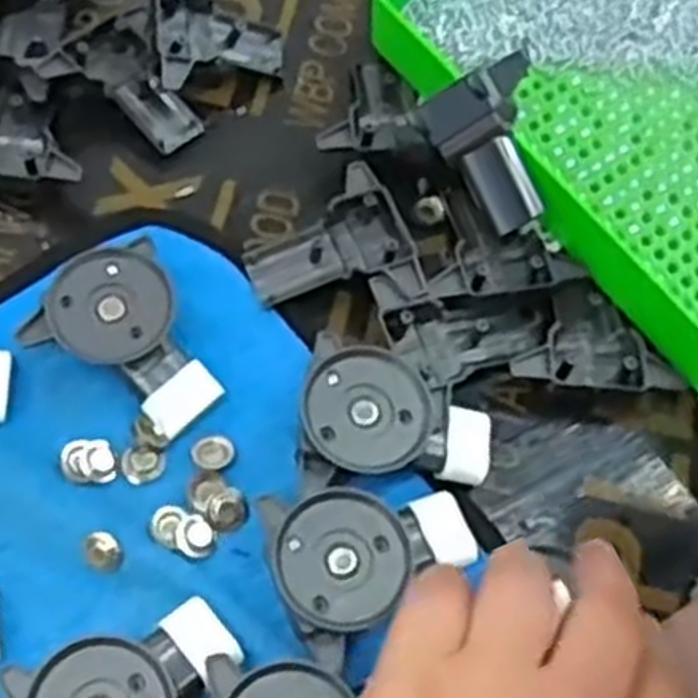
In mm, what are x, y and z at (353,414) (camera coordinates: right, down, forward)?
(1, 21, 362)

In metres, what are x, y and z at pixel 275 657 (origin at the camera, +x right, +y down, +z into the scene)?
(-0.023, 0.095, 0.344)

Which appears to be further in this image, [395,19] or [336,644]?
[395,19]

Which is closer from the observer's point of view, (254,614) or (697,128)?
(254,614)

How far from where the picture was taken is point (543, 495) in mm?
385

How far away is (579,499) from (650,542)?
0.027 metres

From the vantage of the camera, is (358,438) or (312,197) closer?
(358,438)

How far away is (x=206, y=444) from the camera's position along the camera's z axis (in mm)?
372

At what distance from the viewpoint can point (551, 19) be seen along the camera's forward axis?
449 mm

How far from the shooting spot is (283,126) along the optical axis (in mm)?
441

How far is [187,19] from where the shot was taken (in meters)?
0.430

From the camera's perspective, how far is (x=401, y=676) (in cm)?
28.0

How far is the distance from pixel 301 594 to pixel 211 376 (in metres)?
0.085

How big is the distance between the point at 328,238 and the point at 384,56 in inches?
3.53

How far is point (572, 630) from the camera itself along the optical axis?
11.45 inches

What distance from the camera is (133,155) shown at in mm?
430

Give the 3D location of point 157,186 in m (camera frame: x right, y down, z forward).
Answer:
(-0.075, -0.063, 0.422)

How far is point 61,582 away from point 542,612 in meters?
0.154

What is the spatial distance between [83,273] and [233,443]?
0.255ft

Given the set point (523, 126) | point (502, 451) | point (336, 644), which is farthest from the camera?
point (523, 126)

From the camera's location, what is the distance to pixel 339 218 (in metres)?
0.407

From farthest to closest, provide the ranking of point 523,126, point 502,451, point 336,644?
point 523,126 > point 502,451 > point 336,644

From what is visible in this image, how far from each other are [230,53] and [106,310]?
5.14 inches
